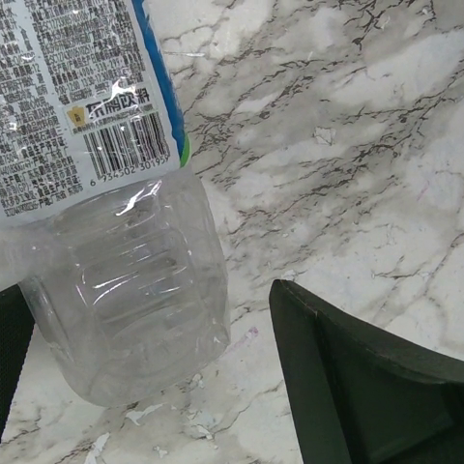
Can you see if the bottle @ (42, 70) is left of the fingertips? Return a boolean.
true
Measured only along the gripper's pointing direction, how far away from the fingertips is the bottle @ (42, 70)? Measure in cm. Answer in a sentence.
In the pointing direction, the distance still to close between the jaws and the bottle @ (42, 70) is 1.5 centimetres.
